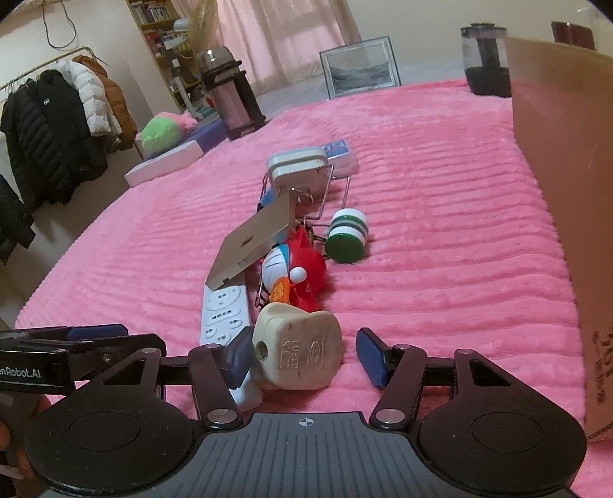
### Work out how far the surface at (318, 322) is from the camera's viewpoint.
13.6 cm

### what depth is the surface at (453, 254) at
17.5 cm

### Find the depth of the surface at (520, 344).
11.1 cm

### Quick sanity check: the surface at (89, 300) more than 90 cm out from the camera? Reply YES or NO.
NO

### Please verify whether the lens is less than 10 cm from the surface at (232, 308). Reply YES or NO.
NO

